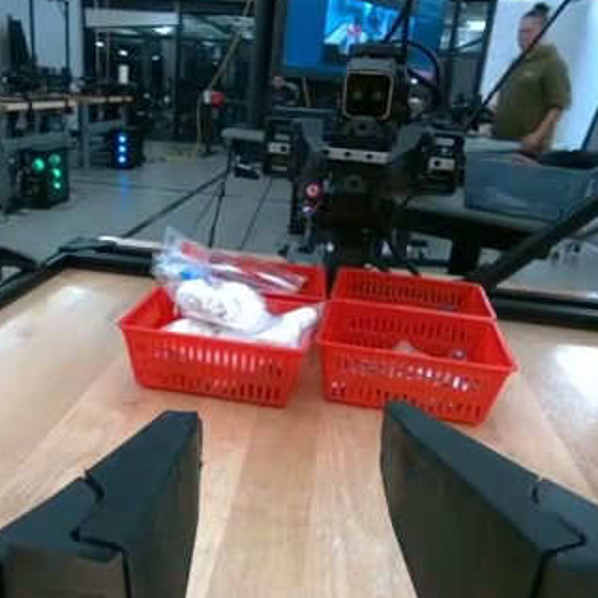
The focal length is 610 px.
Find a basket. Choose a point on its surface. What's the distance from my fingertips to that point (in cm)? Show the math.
Where the fingertips would meet: pixel (288, 421), depth ≈ 11.0 cm
Basket: pixel (373, 375), depth ≈ 47.9 cm
Forward = object depth - fingertip depth = 47.9 - 11.0 = 36.9 cm
Right of the fingertips ≈ 10.2 cm
Down from the fingertips ≈ 2.9 cm
Distance = √(forward² + right² + down²) = √(36.9² + 10.2² + 2.9²) = 38.4 cm
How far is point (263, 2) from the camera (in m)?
1.22
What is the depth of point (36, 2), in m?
4.96
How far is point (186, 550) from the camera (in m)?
0.09
